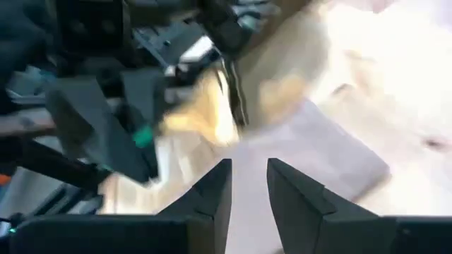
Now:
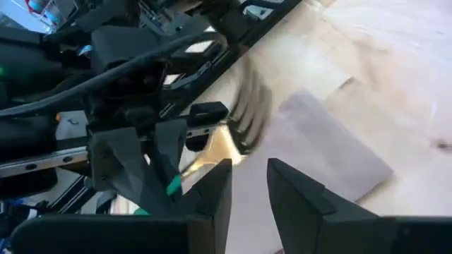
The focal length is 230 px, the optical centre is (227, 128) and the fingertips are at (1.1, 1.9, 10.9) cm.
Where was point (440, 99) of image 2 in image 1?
[427, 102]
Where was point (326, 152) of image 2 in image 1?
[324, 152]
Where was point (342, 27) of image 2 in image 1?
[332, 38]
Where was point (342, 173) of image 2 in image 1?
[339, 170]
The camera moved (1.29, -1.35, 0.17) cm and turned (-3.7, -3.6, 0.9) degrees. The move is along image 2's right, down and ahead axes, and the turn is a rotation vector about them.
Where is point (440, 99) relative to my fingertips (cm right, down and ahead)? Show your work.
Match in image 1: (427, 102)
Lens distortion: small
Without the rotation = (427, 102) rotated by (3.7, 3.6, -0.9) degrees = (456, 81)
Parallax in y = 81 - 99 = -18 px
Pixels from centre = 81 - 128 = -47 px
Depth = (focal length × move down - pixels from centre × move ahead) / parallax = (230 × (-1.35) - (-47) × 0.17) / (-18) = (-310.5 - (-7.99)) / (-18) = -302.51 / (-18) = 16.8 cm
Right of the camera ≈ 15.8 cm
Down from the camera ≈ -2.2 cm
From the fingertips = (right, down, depth) - fingertips = (15.8, -2.2, 16.8) - (1.1, 1.9, 10.9) = (14.7, -4.1, 5.9) cm
Is that point where the fingertips would close? no
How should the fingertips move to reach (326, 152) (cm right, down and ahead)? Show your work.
Match in image 1: (324, 152)
Lens distortion: small
Without the rotation = (324, 152) rotated by (3.7, 3.6, -0.9) degrees = (341, 136)
Parallax in y = 136 - 152 = -16 px
Pixels from centre = 136 - 128 = 8 px
Depth = (focal length × move down - pixels from centre × move ahead) / parallax = (230 × (-1.35) - 8 × 0.17) / (-16) = (-310.5 - 1.36) / (-16) = -311.86 / (-16) = 19.5 cm
Right of the camera = (x - centre x) × depth / focal length = (326 - 227) × 19.5 / 230 = 8.4 cm
Down from the camera = (y - centre y) × depth / focal length = (152 - 128) × 19.5 / 230 = 2.0 cm
From the fingertips = (right, down, depth) - fingertips = (8.4, 2.0, 19.5) - (1.1, 1.9, 10.9) = (7.3, 0.1, 8.6) cm
Is that point where the fingertips would close? no
